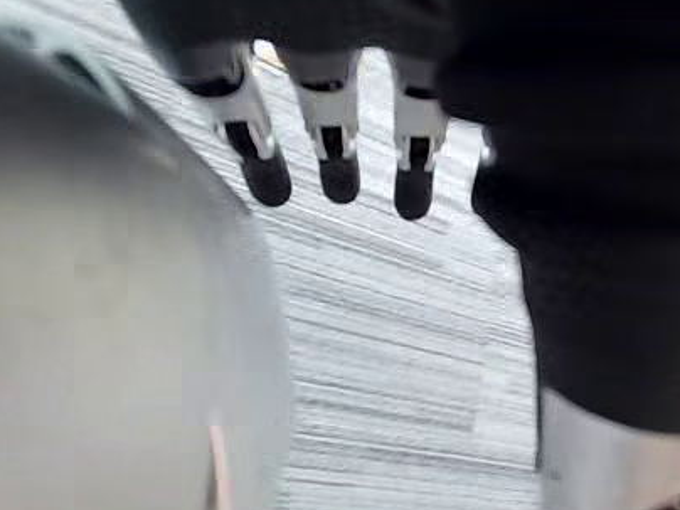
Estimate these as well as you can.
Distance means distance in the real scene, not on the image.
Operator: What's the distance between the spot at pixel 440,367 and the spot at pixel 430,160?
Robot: Approx. 562 mm
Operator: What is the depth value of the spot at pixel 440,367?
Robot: Approx. 688 mm
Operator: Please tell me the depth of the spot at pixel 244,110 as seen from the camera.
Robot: Approx. 144 mm
